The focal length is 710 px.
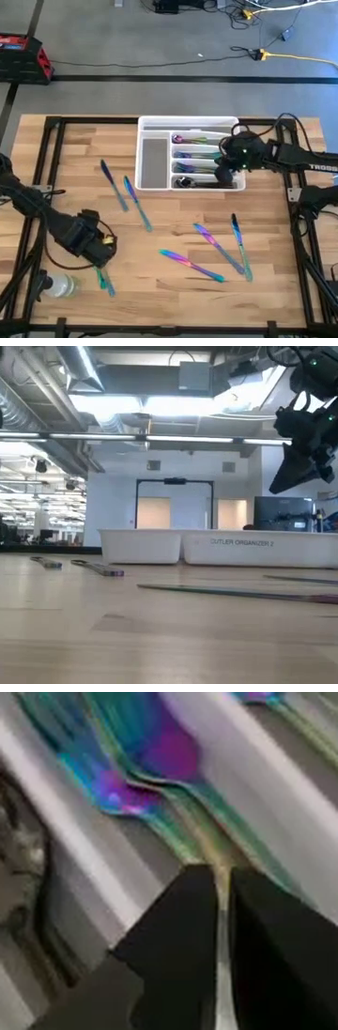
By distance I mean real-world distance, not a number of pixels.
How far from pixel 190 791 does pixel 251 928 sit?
0.147 m

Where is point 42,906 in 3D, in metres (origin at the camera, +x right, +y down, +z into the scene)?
(-0.039, 0.014, 0.223)

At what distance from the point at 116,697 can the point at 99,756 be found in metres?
0.022

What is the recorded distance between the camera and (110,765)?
0.775 feet

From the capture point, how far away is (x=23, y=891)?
0.216m

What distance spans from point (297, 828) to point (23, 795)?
8.5 centimetres

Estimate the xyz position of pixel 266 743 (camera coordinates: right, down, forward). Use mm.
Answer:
(29, -35, 205)

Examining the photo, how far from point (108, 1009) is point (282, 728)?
190 mm

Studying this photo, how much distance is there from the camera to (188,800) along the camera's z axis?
9.14 inches

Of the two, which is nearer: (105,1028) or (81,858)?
(105,1028)

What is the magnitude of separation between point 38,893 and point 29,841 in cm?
1.7

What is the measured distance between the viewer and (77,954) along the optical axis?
225mm

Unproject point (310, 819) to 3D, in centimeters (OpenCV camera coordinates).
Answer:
(4.0, -1.2, 20.2)

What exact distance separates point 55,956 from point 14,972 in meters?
0.016

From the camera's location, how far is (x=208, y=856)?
8.96 inches

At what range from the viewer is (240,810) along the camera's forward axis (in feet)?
0.749

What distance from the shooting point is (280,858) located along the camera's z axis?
22.3cm

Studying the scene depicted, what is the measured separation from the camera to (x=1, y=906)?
21.5cm

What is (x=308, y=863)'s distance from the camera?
0.217 m
